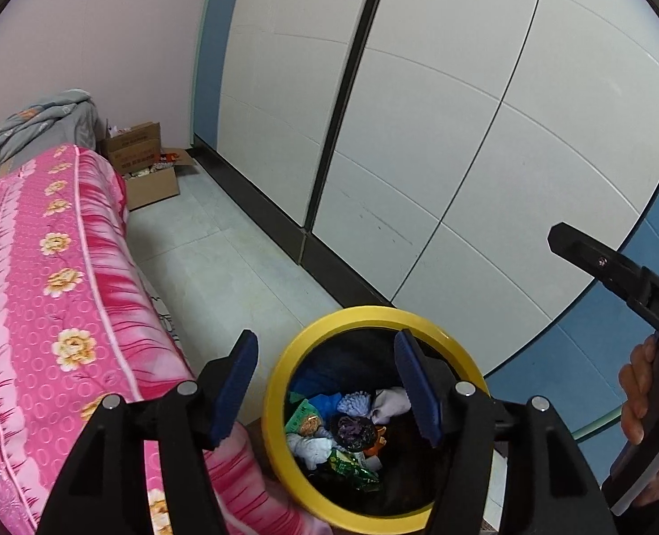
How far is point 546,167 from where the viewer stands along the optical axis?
372 mm

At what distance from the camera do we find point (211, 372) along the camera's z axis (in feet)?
0.274

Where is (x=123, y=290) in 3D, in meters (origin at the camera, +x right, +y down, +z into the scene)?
(-0.242, 0.028, 0.256)

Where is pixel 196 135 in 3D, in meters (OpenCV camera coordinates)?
(-0.795, -0.790, 1.375)

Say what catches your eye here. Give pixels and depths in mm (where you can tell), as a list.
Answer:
- pink floral cover (58, 286)
- floor (236, 250): 1089 mm
- yellow-rimmed bin (277, 402): 229 mm

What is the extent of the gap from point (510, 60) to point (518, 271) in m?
0.439

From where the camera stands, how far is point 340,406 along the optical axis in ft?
1.430

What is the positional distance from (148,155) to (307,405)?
133.1 centimetres

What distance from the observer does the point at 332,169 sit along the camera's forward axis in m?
0.770

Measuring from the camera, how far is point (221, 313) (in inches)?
34.39

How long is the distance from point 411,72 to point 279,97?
0.489 m

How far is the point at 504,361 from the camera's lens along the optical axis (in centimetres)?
58.3

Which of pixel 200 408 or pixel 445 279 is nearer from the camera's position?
pixel 200 408

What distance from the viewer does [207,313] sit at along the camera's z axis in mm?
860

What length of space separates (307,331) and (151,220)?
3.814 feet

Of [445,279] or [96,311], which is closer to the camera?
[96,311]

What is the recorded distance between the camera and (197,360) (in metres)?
0.737

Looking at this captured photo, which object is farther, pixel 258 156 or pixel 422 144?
pixel 258 156
